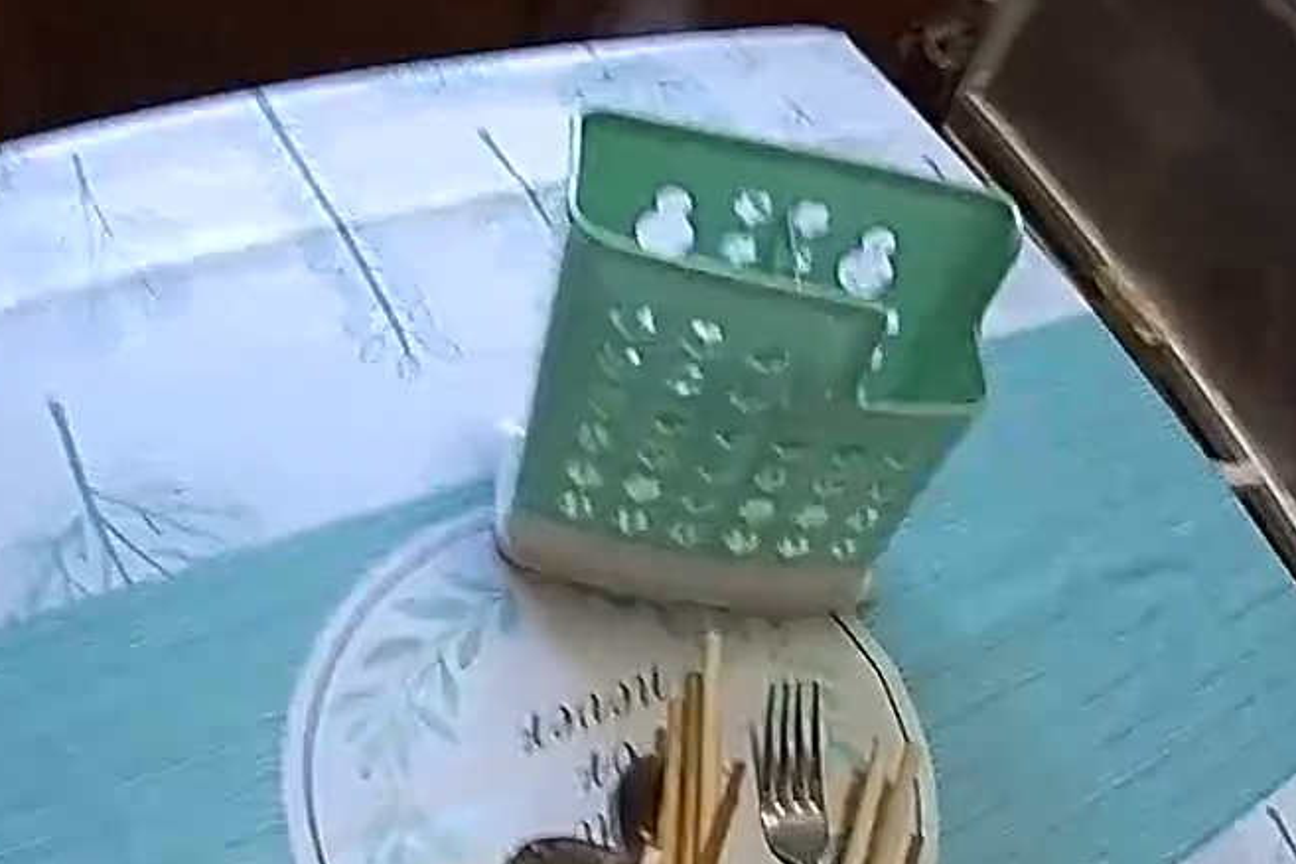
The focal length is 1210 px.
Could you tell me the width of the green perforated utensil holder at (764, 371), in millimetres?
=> 119 millimetres
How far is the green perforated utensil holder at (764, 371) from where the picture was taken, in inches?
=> 12.3 inches
